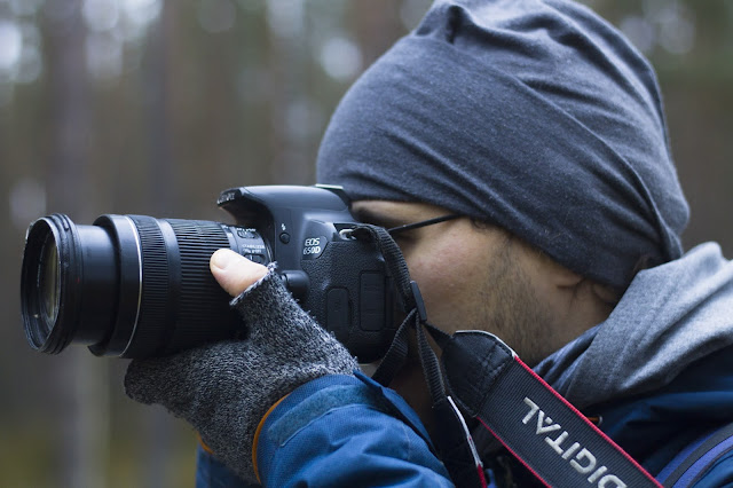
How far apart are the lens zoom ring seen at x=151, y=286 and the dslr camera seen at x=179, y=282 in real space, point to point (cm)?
Straight line: 1.5 cm.
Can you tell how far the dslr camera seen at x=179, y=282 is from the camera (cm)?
Roughly 61.5 cm.
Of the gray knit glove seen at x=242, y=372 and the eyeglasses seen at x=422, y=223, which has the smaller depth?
The gray knit glove, it seems.
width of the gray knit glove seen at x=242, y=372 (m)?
Something like 0.096 m.
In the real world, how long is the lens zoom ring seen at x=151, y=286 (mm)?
73 mm, roughly.
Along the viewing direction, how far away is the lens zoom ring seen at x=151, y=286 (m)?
It's roughly 0.609 m from the lens.
